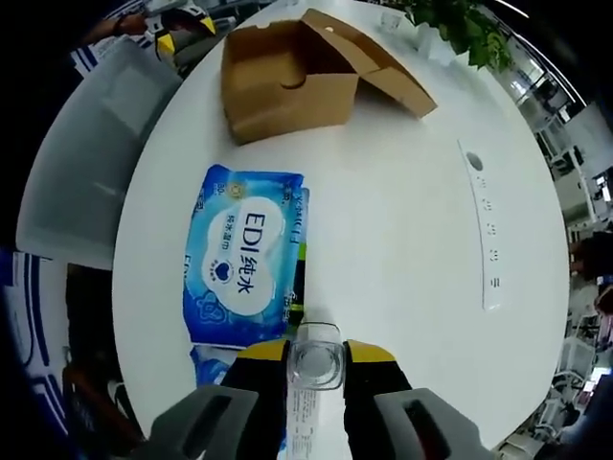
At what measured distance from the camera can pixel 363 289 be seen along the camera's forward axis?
0.690 feet

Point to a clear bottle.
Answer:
(316,362)

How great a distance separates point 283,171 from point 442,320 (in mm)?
272

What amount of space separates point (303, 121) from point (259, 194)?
4.83 inches

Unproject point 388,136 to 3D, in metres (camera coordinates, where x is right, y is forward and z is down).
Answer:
(0.105, 0.250, -0.160)

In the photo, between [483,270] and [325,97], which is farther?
[483,270]

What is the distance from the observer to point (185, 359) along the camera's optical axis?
0.181 m

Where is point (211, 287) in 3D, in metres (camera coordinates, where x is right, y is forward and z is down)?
(-0.097, 0.167, 0.038)

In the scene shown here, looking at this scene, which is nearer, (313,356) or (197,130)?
(313,356)

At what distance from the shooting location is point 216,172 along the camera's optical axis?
17.4 cm

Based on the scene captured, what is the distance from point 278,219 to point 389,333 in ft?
0.561

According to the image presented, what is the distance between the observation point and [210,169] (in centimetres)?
17.3

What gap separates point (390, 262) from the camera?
21.7cm

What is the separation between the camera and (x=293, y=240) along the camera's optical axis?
178 millimetres

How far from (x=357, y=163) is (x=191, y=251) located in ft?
0.715

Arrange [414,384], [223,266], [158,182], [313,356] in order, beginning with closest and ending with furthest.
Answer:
[313,356], [223,266], [414,384], [158,182]

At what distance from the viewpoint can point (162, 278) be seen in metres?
0.197

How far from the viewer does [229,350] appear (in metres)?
0.153
